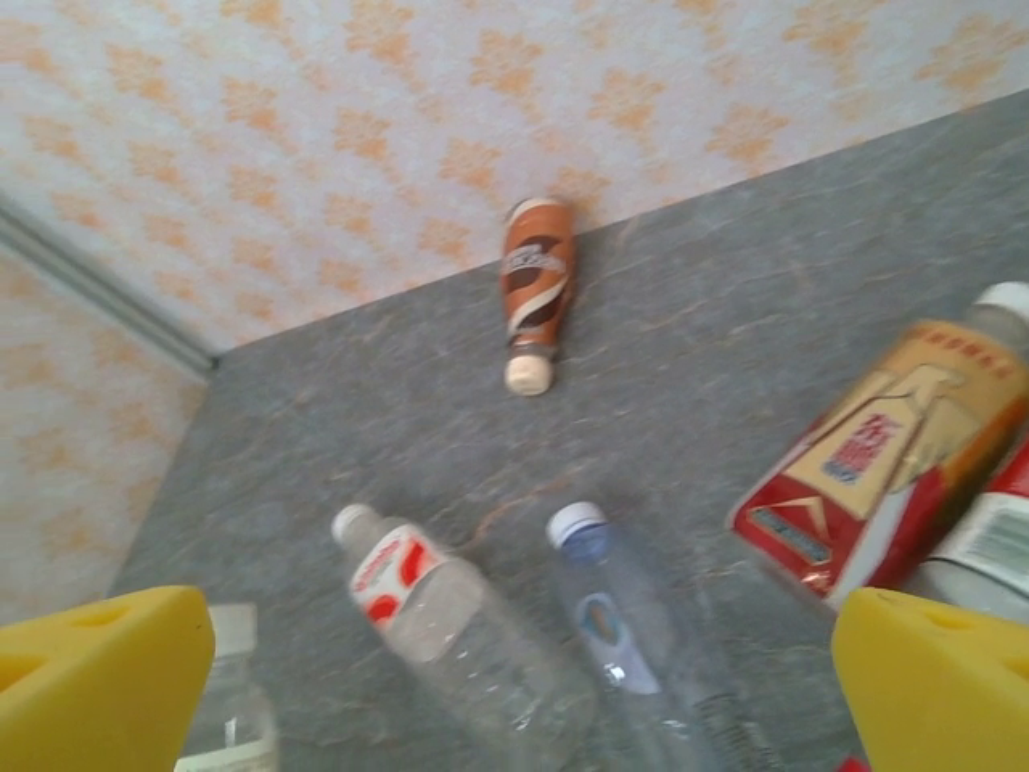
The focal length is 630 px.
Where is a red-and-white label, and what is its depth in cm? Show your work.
Location: (405, 555)
Endpoints: (362, 609), (425, 534)
Size in pixels = √((425 − 362)² + (609 − 534)²) = 98 px
Actual size ≈ 5.7 cm
Depth = focal length × actual size / size in pixels = 630 × 5.7 / 98 = 36.6 cm
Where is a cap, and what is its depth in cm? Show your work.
Location: (576, 515)
Endpoints: (546, 536), (597, 508)
Size in pixels = √((597 − 546)² + (536 − 508)²) = 58 px
Actual size ≈ 3.4 cm
Depth = focal length × actual size / size in pixels = 630 × 3.4 / 58 = 36.9 cm
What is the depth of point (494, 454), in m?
0.470
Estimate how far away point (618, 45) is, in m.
0.437
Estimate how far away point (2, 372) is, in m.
0.652
